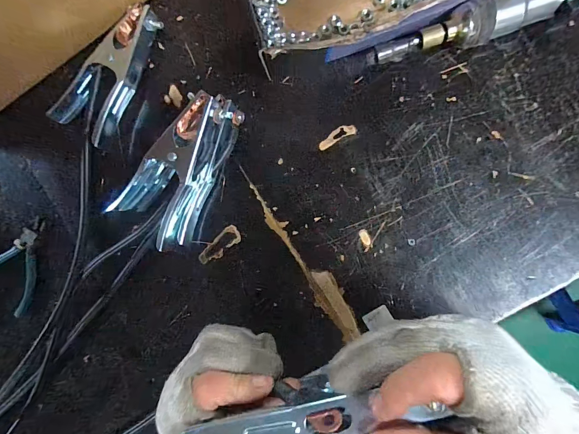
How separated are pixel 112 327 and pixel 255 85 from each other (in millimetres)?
342

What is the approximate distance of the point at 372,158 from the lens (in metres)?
0.359

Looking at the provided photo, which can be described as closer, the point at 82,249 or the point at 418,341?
the point at 418,341

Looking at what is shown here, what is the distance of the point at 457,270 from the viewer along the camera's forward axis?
351 millimetres

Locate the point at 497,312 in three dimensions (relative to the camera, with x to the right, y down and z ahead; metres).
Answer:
(0.228, 0.105, 0.347)

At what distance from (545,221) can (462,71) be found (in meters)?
0.186

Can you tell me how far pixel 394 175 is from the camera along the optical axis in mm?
357

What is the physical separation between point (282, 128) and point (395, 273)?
211 millimetres

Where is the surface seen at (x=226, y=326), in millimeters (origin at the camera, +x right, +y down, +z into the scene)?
(-53, 91, 256)

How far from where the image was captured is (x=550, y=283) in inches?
13.43

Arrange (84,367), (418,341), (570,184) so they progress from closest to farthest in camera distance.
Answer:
1. (418,341)
2. (570,184)
3. (84,367)

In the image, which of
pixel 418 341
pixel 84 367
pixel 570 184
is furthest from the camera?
pixel 84 367

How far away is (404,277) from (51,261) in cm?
42.5

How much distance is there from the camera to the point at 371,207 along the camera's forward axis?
0.358 metres

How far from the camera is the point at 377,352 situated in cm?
18.1

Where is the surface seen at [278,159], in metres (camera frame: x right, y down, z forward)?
(-0.013, -0.066, 0.367)

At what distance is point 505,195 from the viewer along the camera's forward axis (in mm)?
349

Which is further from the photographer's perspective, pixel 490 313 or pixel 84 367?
pixel 84 367

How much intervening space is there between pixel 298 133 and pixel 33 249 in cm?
35.4

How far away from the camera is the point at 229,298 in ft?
1.223

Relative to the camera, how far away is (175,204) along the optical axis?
0.333 m

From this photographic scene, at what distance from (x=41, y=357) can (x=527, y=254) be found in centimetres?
57.1
